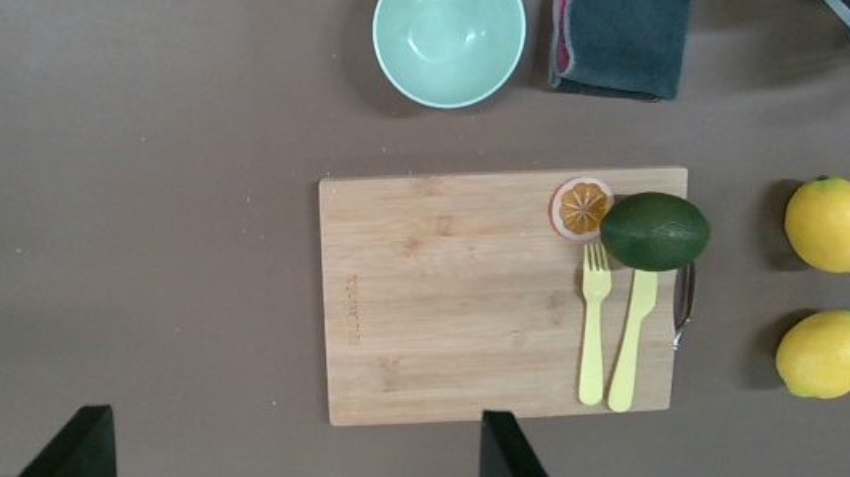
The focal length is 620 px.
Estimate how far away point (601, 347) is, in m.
0.578
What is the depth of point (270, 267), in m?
0.575
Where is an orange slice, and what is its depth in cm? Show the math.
Pixel: (582, 203)
Edges: (566, 236), (592, 179)
Apparent size = √((592 - 566)² + (236 - 179)²) = 63 px
Real size ≈ 5.5 cm
Depth = focal length · real size / apparent size = 620 · 5.5 / 63 = 54.1 cm
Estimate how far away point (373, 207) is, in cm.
55.2
